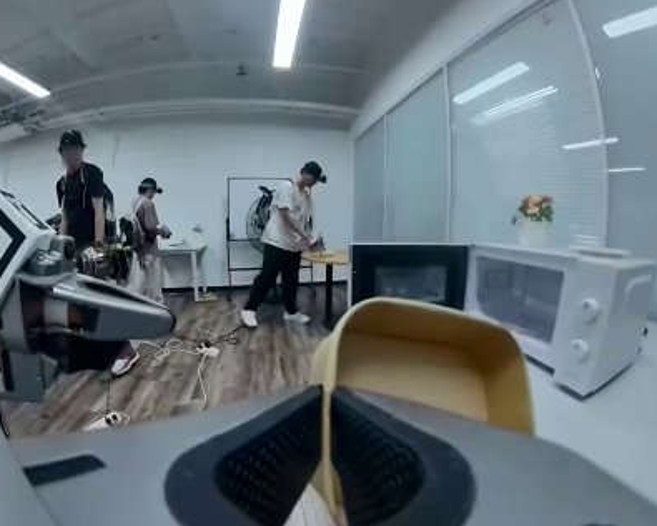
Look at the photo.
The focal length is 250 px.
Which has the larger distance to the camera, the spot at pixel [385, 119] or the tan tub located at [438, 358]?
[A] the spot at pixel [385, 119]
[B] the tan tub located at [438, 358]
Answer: [A] the spot at pixel [385, 119]
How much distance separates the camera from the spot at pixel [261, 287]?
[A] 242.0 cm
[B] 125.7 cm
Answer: [A] 242.0 cm
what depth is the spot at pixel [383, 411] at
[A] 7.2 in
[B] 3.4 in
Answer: [B] 3.4 in
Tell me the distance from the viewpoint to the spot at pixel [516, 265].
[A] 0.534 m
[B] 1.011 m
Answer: [A] 0.534 m
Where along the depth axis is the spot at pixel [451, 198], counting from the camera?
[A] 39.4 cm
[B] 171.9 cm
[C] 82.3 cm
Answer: [B] 171.9 cm
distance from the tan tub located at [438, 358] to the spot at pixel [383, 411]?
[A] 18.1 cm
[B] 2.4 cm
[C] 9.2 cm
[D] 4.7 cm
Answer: [C] 9.2 cm
